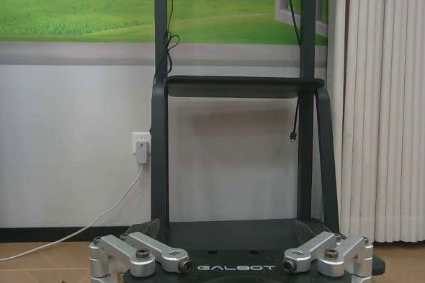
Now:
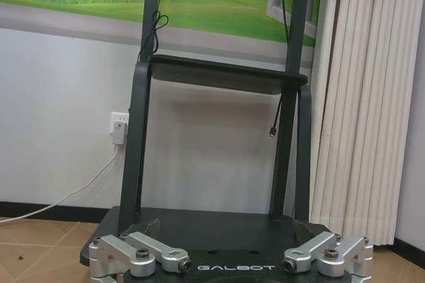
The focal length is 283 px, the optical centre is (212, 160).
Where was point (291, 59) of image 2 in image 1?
[305, 62]
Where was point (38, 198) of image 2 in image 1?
[72, 221]
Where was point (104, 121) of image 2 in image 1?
[126, 142]
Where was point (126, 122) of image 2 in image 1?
[148, 141]
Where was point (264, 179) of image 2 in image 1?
[288, 184]
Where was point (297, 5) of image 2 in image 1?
[306, 7]
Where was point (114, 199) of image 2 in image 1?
[144, 216]
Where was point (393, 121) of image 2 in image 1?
[418, 113]
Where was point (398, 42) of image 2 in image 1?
[416, 31]
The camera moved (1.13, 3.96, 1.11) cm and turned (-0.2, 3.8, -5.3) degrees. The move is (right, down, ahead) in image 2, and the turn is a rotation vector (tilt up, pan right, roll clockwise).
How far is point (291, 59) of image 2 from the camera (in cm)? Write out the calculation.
Match in image 1: (305, 62)
Lens distortion: small
Corrected for the turn = (305, 62) rotated by (0.2, -3.8, 5.3) degrees = (293, 71)
Shift in y = 71 − 59 = 12 px
Pixels from centre = 71 − 160 = -89 px
Depth = (focal length × move down − pixels from centre × move ahead) ÷ shift = (283 × 3.96 − (-89) × 1.11) ÷ 12 = (1120.68 − (-98.79)) ÷ 12 = 1219.47 ÷ 12 = 101.6 cm
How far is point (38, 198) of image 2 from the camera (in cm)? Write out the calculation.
Match in image 1: (72, 221)
Lens distortion: small
Corrected for the turn = (72, 221) rotated by (0.2, -3.8, 5.3) degrees = (43, 208)
Shift in y = 208 − 198 = 10 px
Pixels from centre = 208 − 160 = 48 px
Depth = (focal length × move down − pixels from centre × move ahead) ÷ shift = (283 × 3.96 − 48 × 1.11) ÷ 10 = (1120.68 − 53.28) ÷ 10 = 1067.4 ÷ 10 = 106.7 cm
